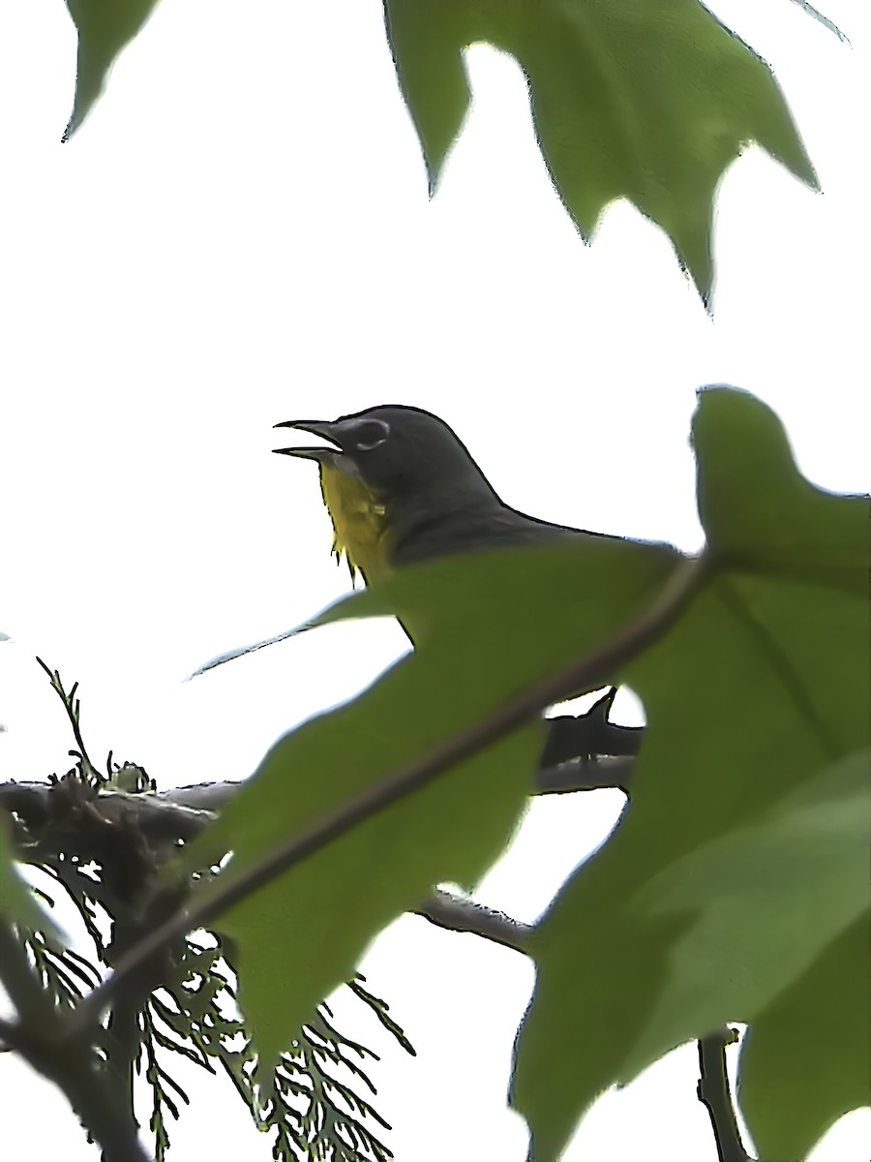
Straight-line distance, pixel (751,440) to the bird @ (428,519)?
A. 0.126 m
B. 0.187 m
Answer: B
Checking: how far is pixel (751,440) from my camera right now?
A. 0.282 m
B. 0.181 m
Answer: B
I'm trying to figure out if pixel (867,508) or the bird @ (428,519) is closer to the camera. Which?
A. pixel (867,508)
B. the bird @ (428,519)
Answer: A
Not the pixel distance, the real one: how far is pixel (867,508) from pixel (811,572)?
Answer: 0.007 m.
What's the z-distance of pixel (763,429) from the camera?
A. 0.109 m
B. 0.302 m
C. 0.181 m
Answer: C
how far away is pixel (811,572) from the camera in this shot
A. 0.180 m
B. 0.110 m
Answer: A
